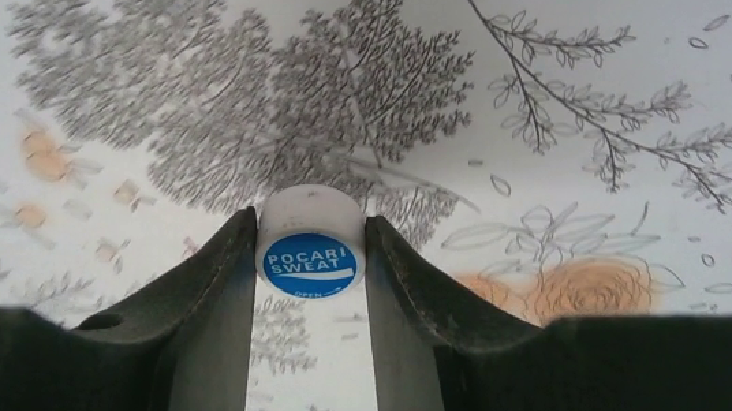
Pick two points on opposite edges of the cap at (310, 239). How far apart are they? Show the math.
Real size ≈ 3.1 cm
Opposite edges: (310, 185), (310, 298)
Size in pixels = 298 − 185 = 113 px
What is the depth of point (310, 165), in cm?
15.5
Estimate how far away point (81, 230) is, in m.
0.177
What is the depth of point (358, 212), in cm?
14.2
